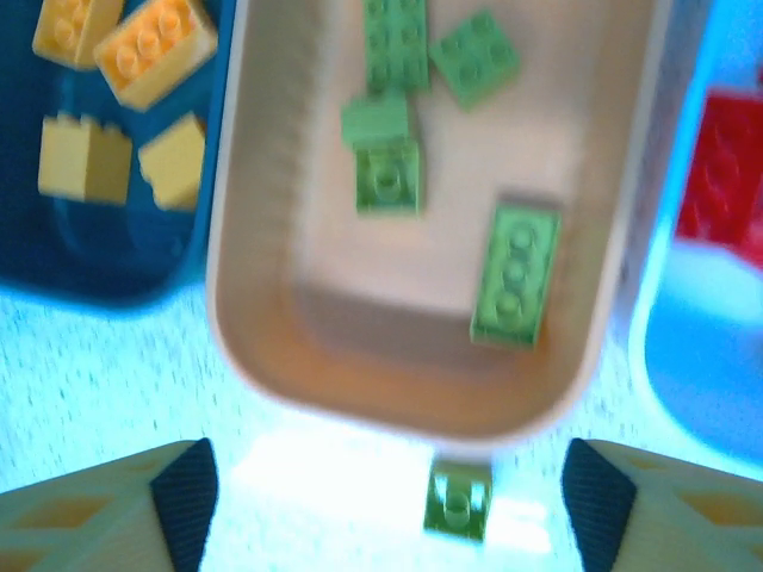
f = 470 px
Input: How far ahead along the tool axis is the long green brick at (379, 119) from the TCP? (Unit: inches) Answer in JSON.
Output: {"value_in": 6.2}
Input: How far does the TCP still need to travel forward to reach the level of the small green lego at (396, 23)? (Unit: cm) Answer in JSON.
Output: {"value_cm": 19.9}
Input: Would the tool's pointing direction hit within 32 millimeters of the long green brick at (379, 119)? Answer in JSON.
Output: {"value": false}
